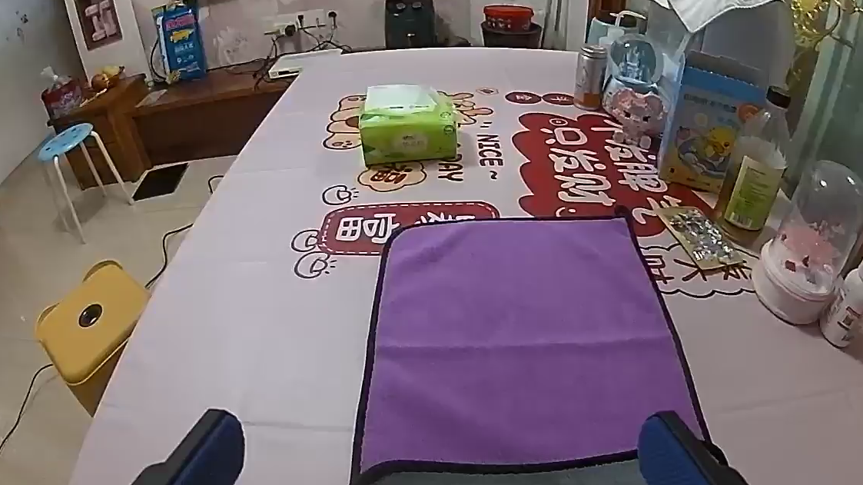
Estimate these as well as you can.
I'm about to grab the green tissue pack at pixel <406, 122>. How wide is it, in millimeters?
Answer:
133 millimeters
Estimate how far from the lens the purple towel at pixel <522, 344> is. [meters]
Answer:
0.423 meters
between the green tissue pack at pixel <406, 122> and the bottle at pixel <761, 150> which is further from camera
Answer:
the green tissue pack
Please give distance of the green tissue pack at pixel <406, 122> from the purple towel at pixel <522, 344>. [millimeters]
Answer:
355 millimeters
